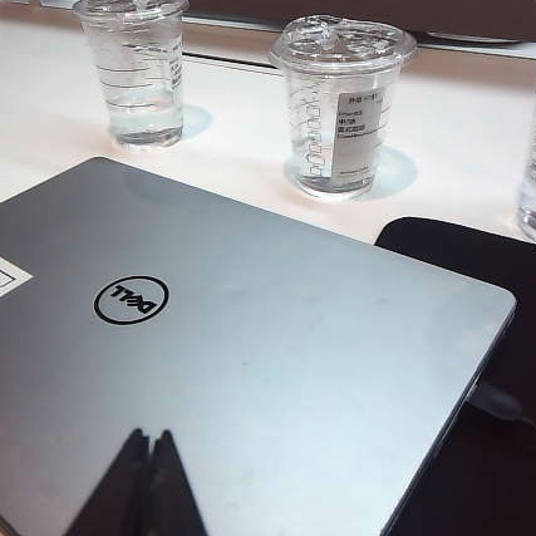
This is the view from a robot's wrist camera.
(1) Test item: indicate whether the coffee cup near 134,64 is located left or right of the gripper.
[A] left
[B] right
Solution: [A]
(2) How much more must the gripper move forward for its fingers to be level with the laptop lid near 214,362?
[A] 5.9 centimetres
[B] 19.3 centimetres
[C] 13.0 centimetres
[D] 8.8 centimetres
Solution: [C]
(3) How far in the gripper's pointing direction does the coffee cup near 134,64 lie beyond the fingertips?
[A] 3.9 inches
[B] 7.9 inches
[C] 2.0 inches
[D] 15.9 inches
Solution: [D]
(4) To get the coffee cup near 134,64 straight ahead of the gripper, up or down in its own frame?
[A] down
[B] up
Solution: [A]
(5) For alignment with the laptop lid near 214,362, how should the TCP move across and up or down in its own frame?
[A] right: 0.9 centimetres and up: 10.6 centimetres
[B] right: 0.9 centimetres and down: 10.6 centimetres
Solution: [B]
